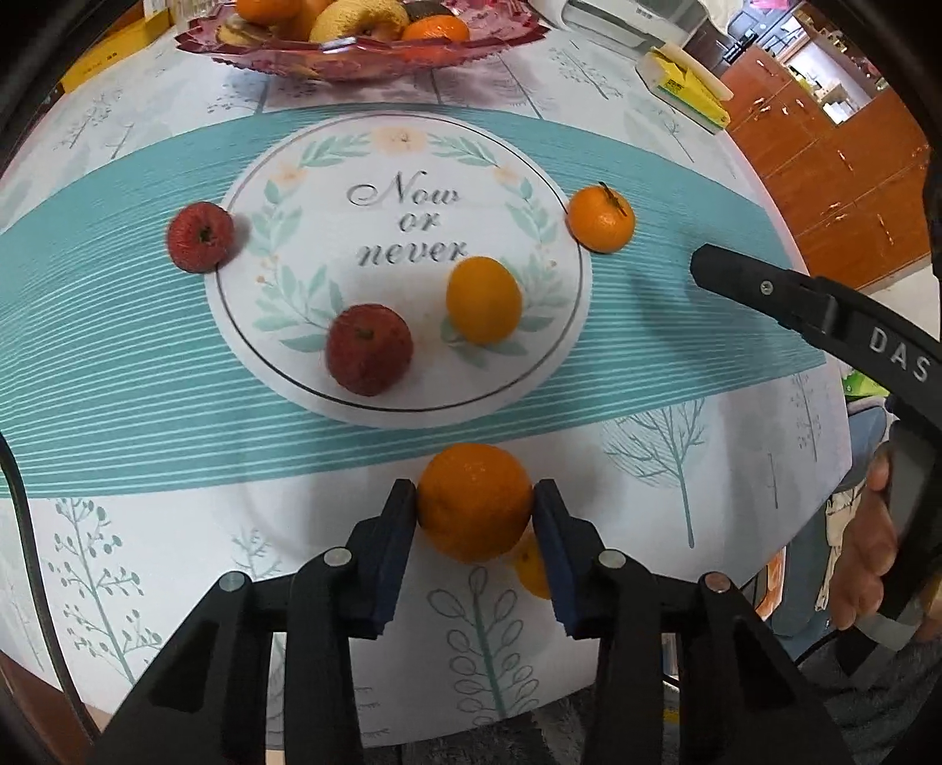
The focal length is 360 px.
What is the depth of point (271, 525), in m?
0.12
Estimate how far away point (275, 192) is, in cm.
14.6
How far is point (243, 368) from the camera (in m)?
0.13
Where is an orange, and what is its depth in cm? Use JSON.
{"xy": [474, 501], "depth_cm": 10.5}
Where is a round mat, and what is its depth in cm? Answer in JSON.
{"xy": [401, 177], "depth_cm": 16.7}
